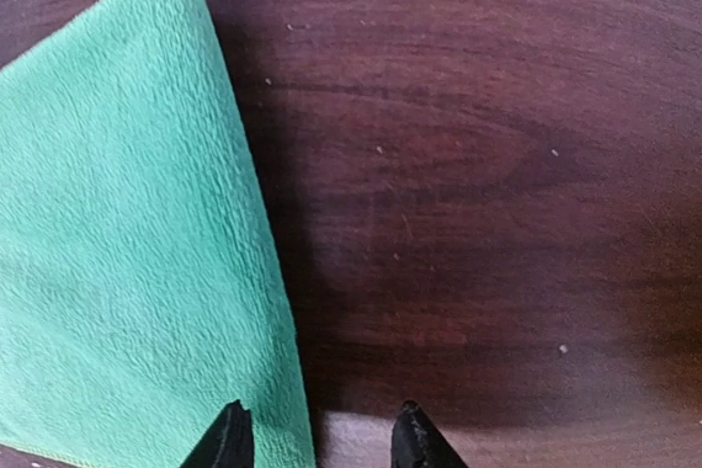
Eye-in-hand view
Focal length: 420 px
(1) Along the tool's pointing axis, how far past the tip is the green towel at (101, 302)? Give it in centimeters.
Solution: about 3.1 cm
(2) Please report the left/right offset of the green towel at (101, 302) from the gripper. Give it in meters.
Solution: 0.068 m left
